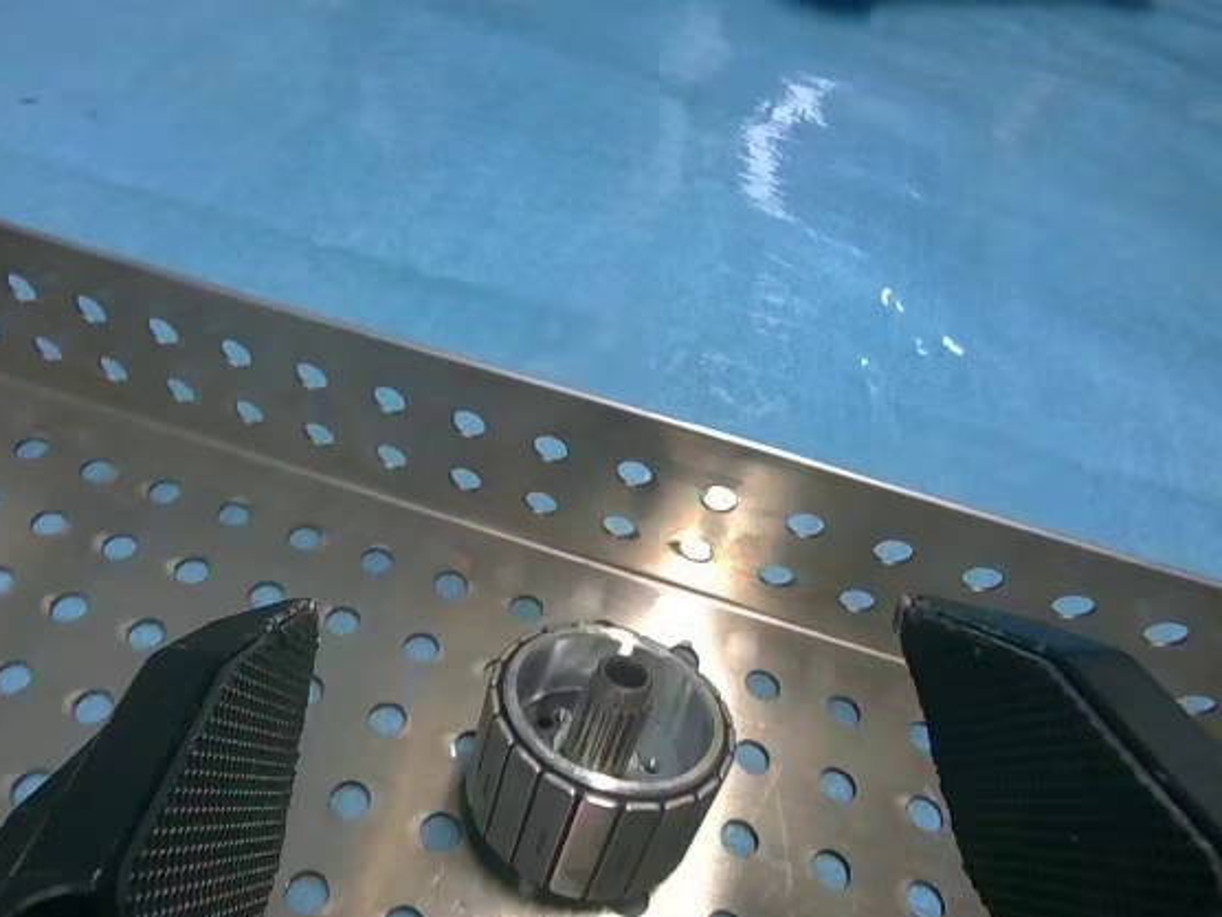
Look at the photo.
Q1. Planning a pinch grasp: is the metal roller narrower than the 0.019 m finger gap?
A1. no

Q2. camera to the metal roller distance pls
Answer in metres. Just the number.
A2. 0.111

